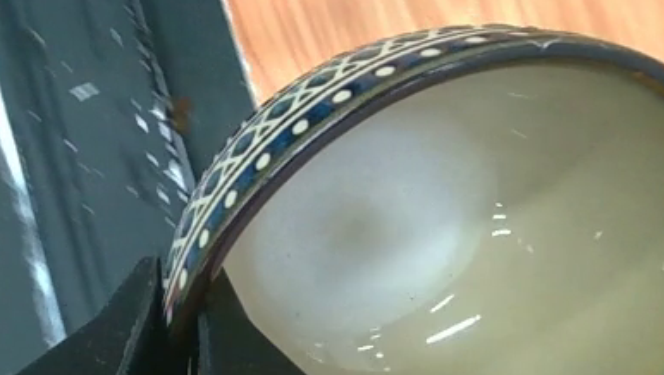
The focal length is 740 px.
- Farther one, the surface at <24, 78> or the surface at <494, 88>? Answer in JSON.
- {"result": "surface at <24, 78>"}
- How far does the surface at <282, 112> lie from the point of view of this shot (inches)? Answer in JSON.
- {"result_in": 5}
- I'm trying to figure out how much farther back the surface at <50, 329> is than the surface at <465, 293>. Any idea (inches)? Answer in JSON.
- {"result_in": 4}
- What distance separates the surface at <515, 12> from the camera (inches)? Answer in JSON.
- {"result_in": 11}
- Straight-line distance, the surface at <494, 88> to the surface at <465, 293> (inches)? Answer in JSON.
- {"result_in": 2}
- what is distance of the surface at <172, 109> to the camera
[inches] Answer in JSON.
- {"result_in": 11}
- What is the Euclidean distance between the surface at <515, 12> and the surface at <282, 112> (inches)? Answer in JSON.
- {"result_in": 7}
